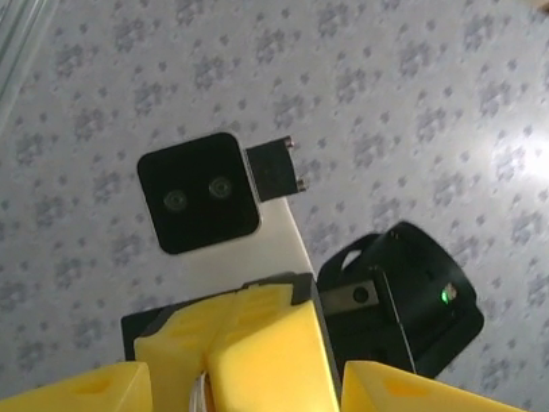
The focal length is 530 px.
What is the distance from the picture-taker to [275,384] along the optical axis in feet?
0.398

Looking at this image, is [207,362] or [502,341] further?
[502,341]

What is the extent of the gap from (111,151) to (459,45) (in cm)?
47.4

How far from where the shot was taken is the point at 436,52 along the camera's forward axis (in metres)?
0.690

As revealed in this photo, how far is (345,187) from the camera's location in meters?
0.705

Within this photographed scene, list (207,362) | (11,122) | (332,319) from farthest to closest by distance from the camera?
(11,122) > (332,319) > (207,362)

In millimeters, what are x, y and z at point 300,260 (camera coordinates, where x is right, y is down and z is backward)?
(10, 21, -214)

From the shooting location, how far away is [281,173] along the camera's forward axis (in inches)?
8.19

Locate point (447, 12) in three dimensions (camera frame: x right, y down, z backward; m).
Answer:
(0.221, -0.247, -0.685)

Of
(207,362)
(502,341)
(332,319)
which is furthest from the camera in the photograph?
(502,341)

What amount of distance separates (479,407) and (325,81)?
644mm

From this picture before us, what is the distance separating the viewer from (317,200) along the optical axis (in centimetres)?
70.5

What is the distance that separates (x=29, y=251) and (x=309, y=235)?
14.99 inches

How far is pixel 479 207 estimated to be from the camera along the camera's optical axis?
713 millimetres

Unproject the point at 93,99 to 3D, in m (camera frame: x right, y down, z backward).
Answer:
(-0.239, -0.141, -0.682)

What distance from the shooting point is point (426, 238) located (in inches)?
10.58

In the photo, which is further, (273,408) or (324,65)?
(324,65)

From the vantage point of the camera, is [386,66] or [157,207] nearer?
[157,207]

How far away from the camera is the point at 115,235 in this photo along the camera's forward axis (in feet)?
2.303

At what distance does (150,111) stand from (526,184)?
0.503 metres

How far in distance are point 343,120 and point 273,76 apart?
108mm

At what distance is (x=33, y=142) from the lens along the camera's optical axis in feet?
2.247
